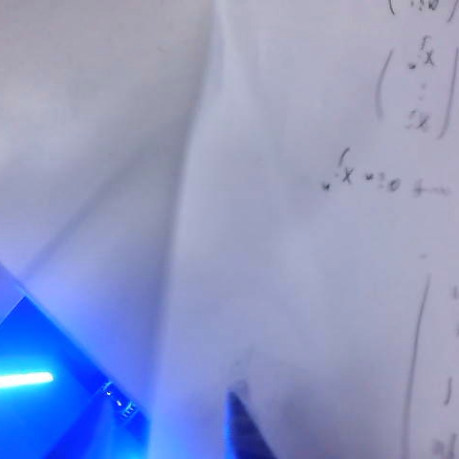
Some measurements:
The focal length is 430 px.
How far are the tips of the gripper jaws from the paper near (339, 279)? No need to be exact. About 6 cm.
